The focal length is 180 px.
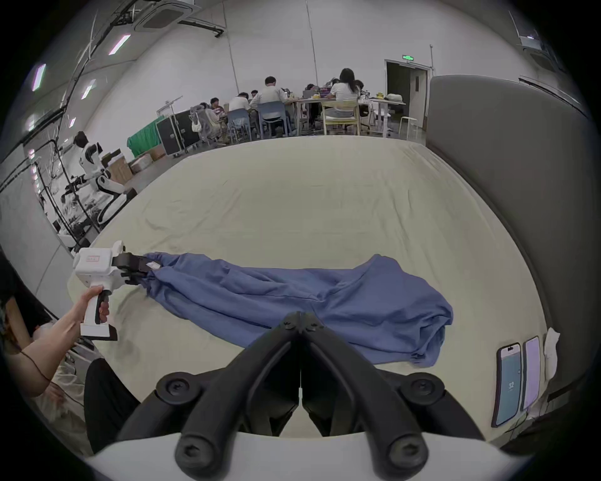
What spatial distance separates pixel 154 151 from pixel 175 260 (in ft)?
26.316

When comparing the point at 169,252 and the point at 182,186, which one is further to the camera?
the point at 182,186

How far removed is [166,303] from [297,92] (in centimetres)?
613.7

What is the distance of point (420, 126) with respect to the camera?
4.248 meters

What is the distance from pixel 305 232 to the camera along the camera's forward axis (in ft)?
1.350

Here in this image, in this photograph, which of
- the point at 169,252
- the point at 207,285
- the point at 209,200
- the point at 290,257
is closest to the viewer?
the point at 207,285

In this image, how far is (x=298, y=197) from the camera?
52.6 cm

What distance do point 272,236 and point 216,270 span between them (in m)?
0.154

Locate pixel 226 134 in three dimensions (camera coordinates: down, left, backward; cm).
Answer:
(-249.7, 175.2, -349.0)

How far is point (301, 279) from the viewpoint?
29.7 centimetres

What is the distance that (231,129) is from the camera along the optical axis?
3.092 metres

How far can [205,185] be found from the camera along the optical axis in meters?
0.701

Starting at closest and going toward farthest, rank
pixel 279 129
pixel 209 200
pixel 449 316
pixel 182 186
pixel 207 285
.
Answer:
pixel 449 316
pixel 207 285
pixel 209 200
pixel 182 186
pixel 279 129

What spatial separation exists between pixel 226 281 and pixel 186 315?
0.106 meters

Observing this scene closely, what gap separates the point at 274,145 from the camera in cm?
102.9

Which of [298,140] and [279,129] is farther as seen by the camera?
[279,129]

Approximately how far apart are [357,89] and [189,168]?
8.049 ft

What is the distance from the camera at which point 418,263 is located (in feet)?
1.027

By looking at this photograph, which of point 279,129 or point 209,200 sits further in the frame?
point 279,129

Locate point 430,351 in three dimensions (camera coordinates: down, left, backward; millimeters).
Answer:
(168, -197, -188)

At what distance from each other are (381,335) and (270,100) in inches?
129.32

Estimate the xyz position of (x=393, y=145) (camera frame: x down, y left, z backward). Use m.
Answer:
(-0.570, -0.558, -0.877)

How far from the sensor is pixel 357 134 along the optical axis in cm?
242.0
